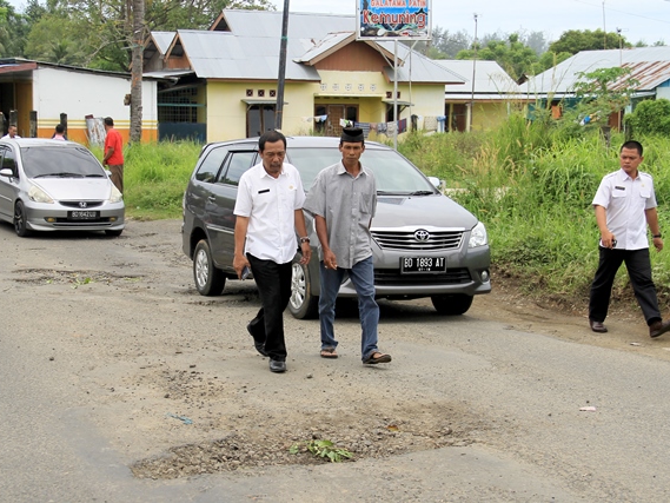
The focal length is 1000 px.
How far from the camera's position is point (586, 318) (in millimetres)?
10858

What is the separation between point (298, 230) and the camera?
7770 millimetres

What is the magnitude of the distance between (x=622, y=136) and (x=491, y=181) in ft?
17.1

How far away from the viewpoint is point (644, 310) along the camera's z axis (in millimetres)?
9494

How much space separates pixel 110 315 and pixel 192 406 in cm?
385

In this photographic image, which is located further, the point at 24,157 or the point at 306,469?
the point at 24,157

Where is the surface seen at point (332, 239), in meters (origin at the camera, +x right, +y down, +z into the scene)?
(-0.02, -0.09, 8.02)

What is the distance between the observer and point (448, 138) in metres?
22.5

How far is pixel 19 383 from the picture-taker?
24.0 ft

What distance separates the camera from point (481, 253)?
10.2 meters

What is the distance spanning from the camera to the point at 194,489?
5.08 metres

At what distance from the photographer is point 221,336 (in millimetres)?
9174

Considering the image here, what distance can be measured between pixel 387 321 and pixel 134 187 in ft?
49.5

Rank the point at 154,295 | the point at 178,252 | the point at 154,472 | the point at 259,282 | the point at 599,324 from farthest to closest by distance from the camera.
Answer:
the point at 178,252
the point at 154,295
the point at 599,324
the point at 259,282
the point at 154,472

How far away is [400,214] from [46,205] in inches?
349

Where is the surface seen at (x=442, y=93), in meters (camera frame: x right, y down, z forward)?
(5.18, -7.62, 48.48)

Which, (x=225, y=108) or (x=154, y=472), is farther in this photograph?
(x=225, y=108)

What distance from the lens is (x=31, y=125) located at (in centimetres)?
3293

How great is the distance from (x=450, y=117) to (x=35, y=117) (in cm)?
2697

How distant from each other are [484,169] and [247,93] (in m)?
29.9

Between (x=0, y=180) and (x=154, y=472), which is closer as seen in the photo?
(x=154, y=472)

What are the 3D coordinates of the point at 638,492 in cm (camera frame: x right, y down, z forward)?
(155, 123, 513)

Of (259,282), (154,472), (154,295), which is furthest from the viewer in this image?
(154,295)
